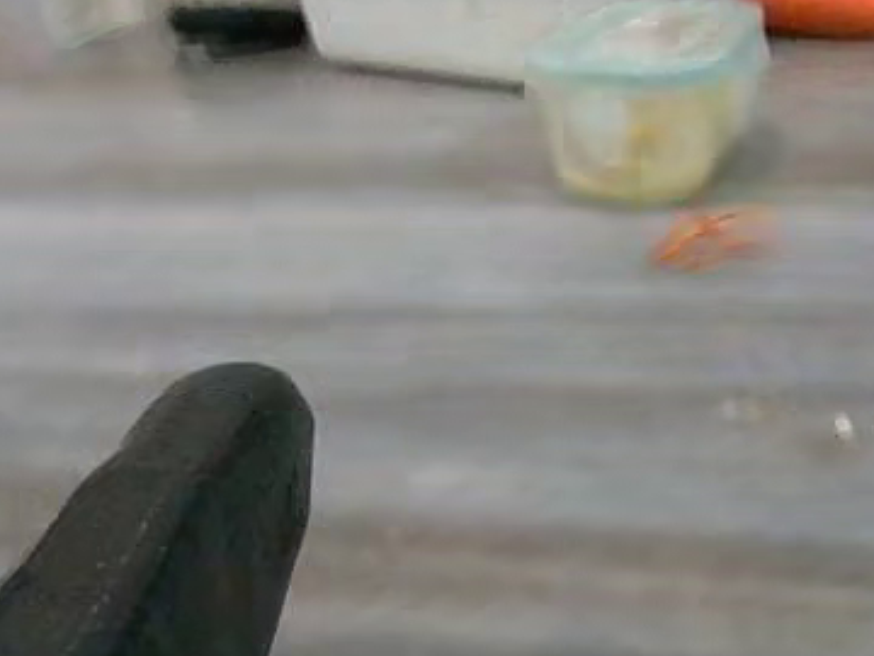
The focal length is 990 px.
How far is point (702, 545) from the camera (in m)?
0.16
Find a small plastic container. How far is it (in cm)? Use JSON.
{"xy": [647, 86], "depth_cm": 27.6}
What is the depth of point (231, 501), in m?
0.08
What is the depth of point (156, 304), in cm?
24.5
